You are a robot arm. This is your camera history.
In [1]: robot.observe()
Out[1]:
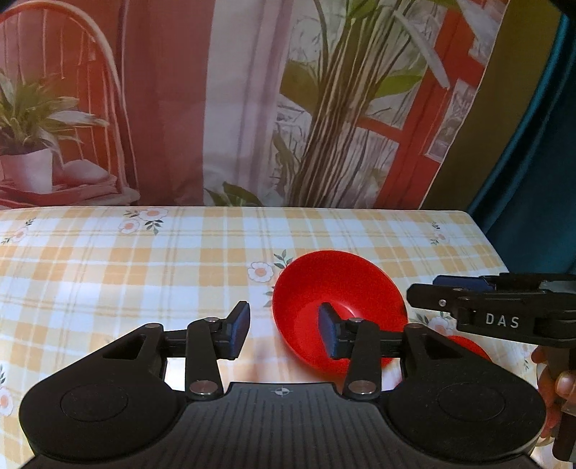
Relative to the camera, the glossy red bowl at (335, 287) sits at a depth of 24.9 cm.
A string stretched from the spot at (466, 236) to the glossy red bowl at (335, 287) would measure 30.4 cm.
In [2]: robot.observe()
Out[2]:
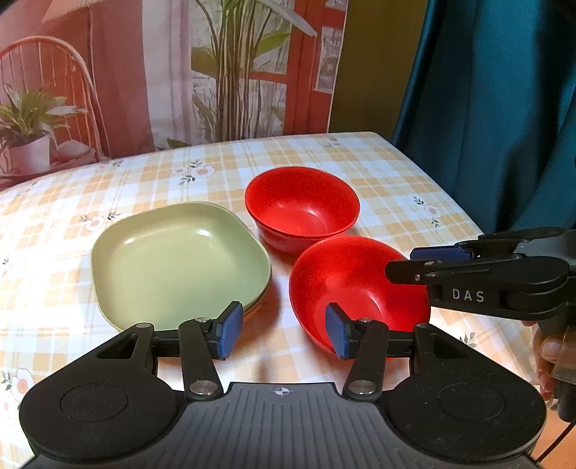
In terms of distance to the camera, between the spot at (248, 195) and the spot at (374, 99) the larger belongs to the spot at (374, 99).
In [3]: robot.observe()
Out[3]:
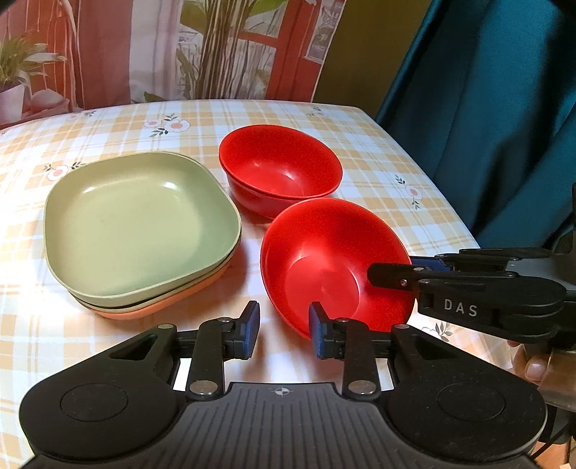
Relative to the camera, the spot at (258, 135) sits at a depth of 26.6 cm.
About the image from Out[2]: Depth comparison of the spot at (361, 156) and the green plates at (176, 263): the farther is the spot at (361, 156).
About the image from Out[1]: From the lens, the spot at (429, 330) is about 8.3 cm away.
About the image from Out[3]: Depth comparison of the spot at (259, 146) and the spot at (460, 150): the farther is the spot at (460, 150).
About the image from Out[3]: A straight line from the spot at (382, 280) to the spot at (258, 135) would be 18.6 cm long.
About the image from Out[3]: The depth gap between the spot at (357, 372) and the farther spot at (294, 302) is 13.4 cm.
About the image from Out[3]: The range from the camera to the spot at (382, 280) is 19.5 cm.
